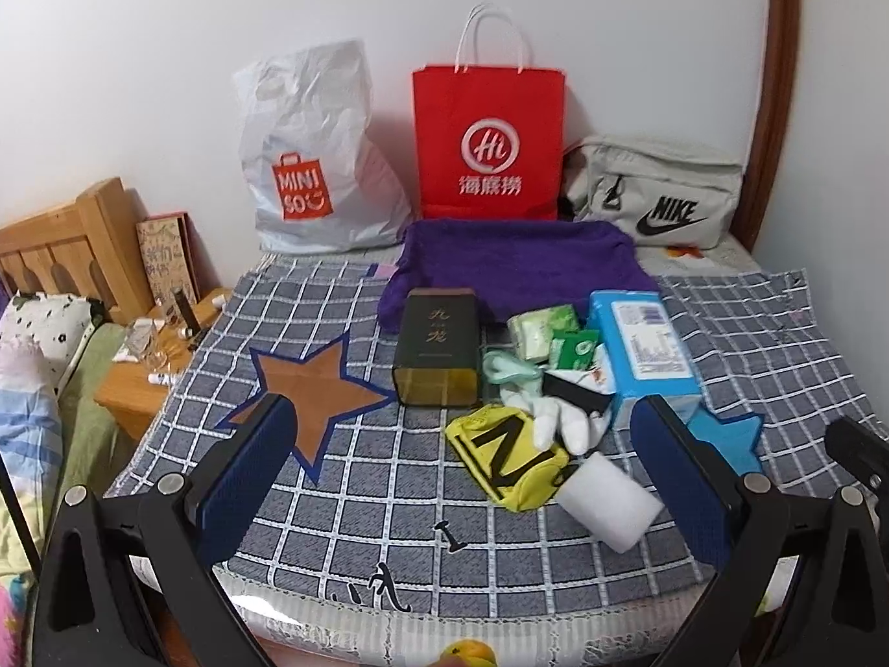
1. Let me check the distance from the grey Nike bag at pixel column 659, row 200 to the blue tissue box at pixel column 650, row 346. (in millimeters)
roughly 332mm
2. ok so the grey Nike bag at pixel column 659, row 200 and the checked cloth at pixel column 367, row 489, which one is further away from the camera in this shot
the grey Nike bag
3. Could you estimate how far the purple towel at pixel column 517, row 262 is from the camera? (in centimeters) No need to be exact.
roughly 59cm
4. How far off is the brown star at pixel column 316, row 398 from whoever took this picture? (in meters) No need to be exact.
roughly 0.38m
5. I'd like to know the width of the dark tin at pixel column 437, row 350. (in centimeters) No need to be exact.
roughly 8cm
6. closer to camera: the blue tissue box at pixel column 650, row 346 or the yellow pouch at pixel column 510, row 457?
the yellow pouch
